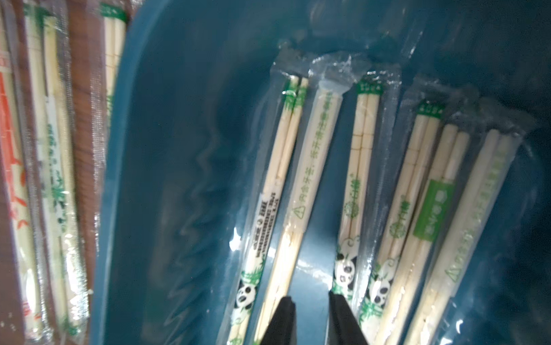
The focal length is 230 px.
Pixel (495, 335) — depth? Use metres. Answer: approx. 0.094m
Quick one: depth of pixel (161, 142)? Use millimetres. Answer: approx. 85mm
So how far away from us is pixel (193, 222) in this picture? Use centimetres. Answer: approx. 11.3cm
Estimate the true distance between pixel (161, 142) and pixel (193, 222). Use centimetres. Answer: approx. 4.3cm
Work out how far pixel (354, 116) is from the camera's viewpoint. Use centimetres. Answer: approx. 11.5cm
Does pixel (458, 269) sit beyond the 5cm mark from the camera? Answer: yes
